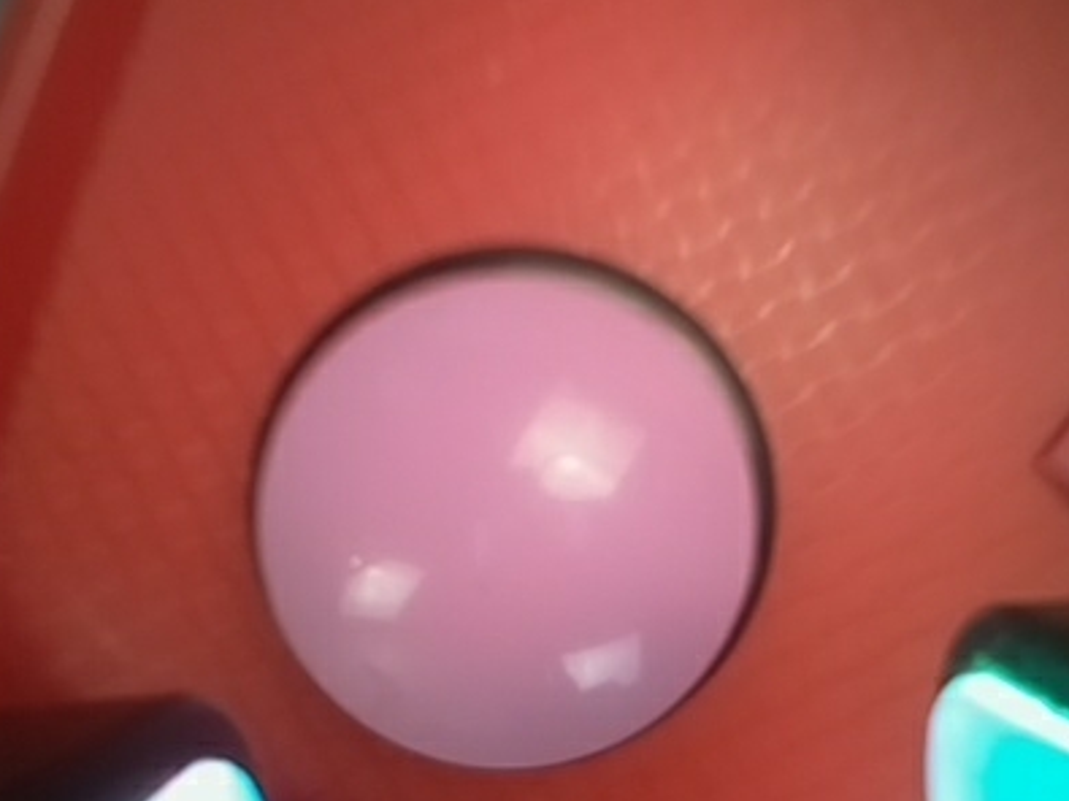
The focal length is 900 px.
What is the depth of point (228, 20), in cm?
15.6
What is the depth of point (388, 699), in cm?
12.4
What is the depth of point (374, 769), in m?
0.157
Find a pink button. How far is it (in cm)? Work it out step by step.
Position in the image: (507, 512)
Edge pixels: (253, 510), (769, 510)
Apparent span = 769 − 253 = 516 px
Real span ≈ 7.3 cm
Distance from the camera = focal length × real span / apparent span = 900 × 7.3 / 516 = 12.7 cm
